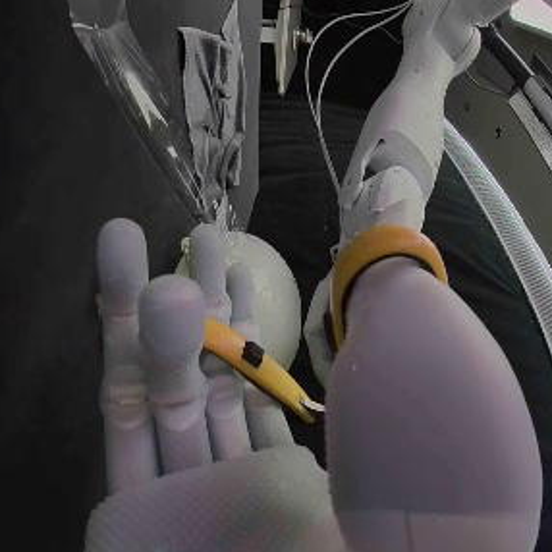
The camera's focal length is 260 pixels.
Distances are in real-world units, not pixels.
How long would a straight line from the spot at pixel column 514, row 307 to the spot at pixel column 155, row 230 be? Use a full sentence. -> The segment joining the spot at pixel column 514, row 307 and the spot at pixel column 155, row 230 has a length of 1.72 metres.
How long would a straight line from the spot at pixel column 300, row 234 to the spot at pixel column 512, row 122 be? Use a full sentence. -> The segment joining the spot at pixel column 300, row 234 and the spot at pixel column 512, row 122 has a length of 1.73 metres.
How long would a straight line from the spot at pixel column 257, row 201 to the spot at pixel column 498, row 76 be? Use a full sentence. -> The segment joining the spot at pixel column 257, row 201 and the spot at pixel column 498, row 76 has a length of 2.04 metres.
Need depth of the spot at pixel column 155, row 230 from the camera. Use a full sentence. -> From where the picture was taken, the spot at pixel column 155, row 230 is about 0.26 metres away.
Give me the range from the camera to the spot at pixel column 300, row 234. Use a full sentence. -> The spot at pixel column 300, row 234 lies at roughly 1.22 metres from the camera.
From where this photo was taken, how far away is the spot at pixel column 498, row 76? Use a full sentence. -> The spot at pixel column 498, row 76 appears at a camera distance of 1.38 metres.
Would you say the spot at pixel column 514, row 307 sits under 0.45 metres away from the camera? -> No.
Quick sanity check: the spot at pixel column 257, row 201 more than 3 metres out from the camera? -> No.
